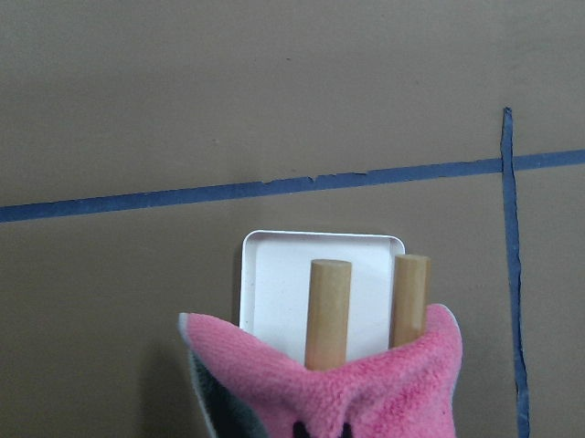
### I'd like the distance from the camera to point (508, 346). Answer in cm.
30.0 cm

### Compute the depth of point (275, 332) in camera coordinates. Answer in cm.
28.5 cm

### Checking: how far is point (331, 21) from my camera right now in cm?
27.6 cm

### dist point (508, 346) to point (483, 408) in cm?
4.8 cm

